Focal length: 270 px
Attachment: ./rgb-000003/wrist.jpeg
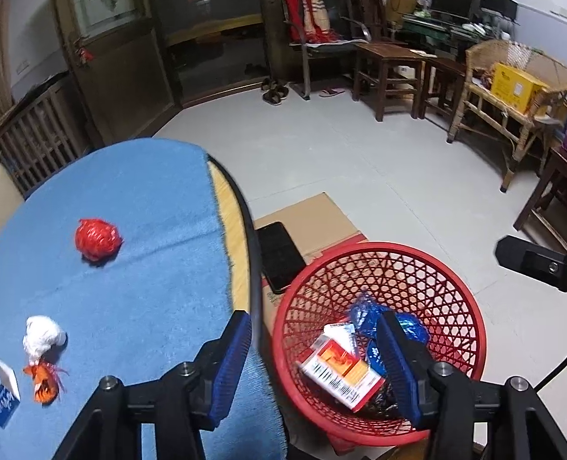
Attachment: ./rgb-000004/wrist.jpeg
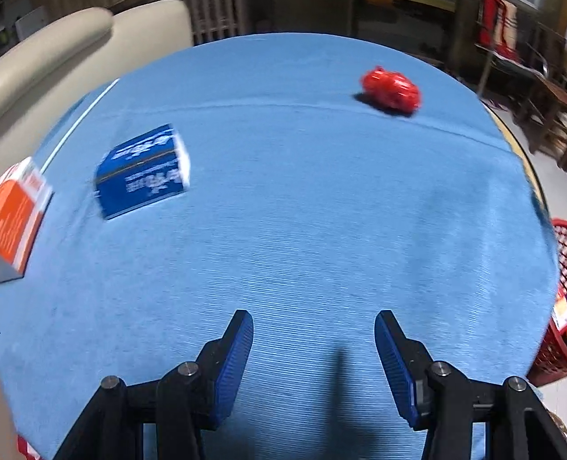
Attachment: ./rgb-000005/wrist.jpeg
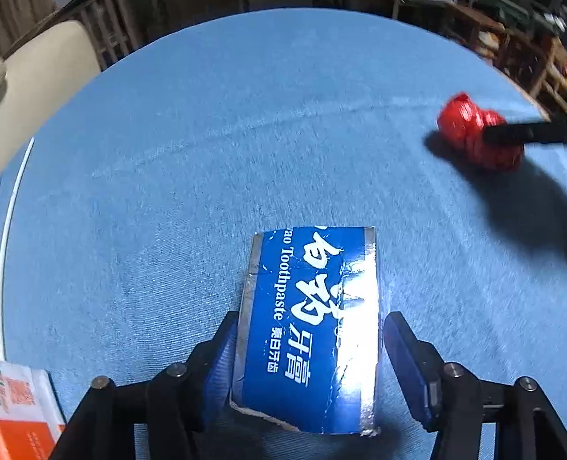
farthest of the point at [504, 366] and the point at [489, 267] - The point at [489, 267]
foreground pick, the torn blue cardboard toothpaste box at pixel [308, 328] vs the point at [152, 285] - The torn blue cardboard toothpaste box at pixel [308, 328]
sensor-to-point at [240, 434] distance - 11 centimetres
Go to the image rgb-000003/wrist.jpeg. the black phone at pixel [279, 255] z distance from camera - 49 centimetres
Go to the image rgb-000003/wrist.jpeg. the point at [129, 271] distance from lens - 29 centimetres
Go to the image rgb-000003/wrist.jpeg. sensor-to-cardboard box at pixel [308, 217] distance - 55 centimetres
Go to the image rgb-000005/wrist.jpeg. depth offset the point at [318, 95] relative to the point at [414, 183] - 6 centimetres
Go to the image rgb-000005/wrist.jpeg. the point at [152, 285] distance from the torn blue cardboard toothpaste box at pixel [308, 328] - 11 centimetres
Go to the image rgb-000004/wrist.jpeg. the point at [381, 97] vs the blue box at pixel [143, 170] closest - The blue box at pixel [143, 170]
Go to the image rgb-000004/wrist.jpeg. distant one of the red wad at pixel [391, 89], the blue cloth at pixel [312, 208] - The red wad
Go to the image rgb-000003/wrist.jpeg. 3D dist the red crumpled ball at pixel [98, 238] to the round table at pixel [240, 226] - 19 centimetres
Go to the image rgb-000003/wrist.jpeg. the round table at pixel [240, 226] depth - 32 centimetres
